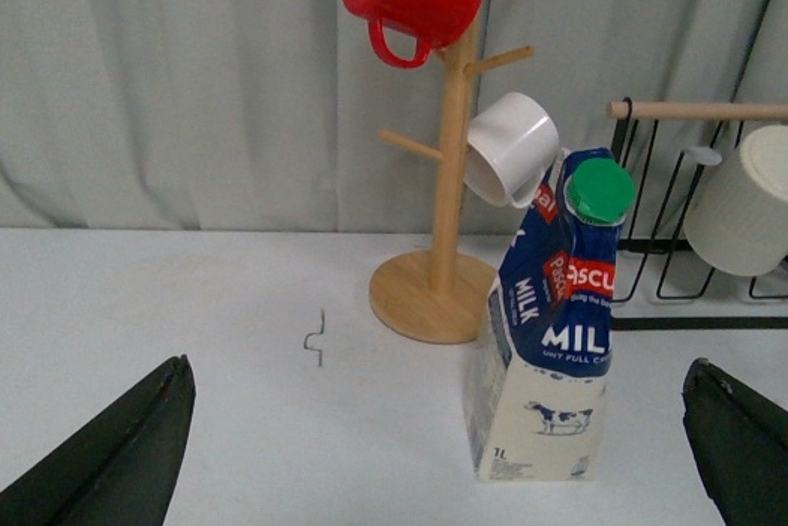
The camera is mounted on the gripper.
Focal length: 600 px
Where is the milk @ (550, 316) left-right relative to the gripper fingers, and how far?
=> right 8.0 cm
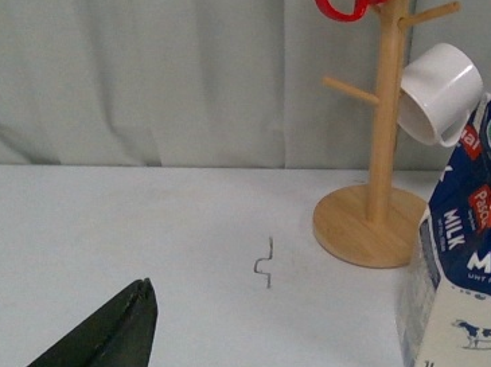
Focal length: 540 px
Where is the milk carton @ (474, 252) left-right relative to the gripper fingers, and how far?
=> right 7.9 cm
